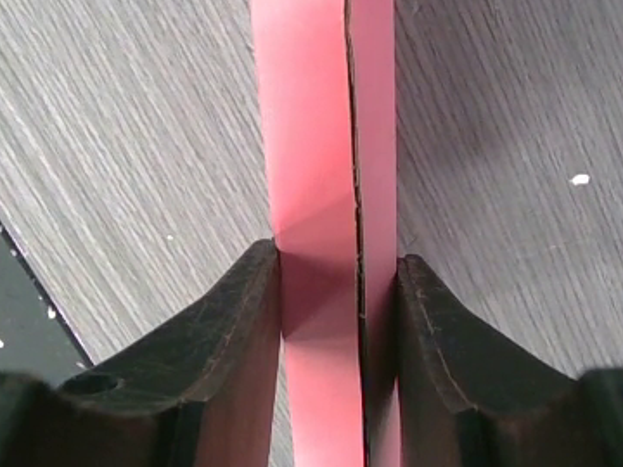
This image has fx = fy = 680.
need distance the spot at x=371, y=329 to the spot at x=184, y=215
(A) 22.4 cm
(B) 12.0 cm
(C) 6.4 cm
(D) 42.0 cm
B
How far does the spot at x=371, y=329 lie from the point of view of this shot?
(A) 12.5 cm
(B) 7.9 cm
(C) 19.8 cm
A
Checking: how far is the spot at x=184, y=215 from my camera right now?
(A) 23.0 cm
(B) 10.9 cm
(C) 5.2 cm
A
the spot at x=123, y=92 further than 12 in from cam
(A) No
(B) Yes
A
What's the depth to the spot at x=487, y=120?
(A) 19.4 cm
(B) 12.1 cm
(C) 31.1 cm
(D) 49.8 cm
A
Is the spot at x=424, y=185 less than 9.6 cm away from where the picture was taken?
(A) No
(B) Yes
A
